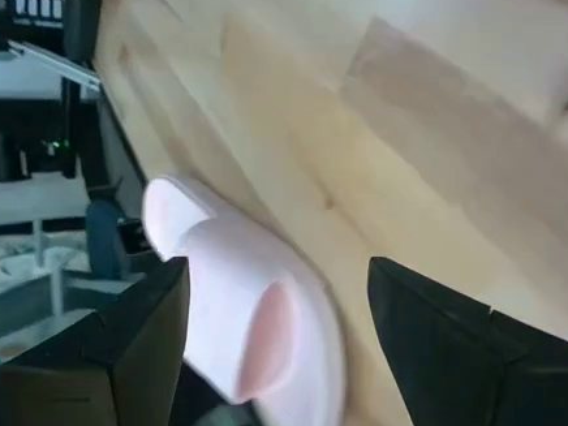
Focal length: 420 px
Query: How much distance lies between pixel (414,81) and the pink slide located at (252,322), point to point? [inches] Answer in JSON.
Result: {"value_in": 6.0}
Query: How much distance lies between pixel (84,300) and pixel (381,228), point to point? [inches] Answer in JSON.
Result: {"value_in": 71.2}
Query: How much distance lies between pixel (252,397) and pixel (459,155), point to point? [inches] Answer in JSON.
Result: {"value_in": 7.3}
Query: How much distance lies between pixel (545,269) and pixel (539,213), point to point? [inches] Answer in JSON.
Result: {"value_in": 0.8}
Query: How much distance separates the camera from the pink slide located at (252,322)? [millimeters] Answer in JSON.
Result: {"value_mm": 243}
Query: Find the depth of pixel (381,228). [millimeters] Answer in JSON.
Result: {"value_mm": 212}
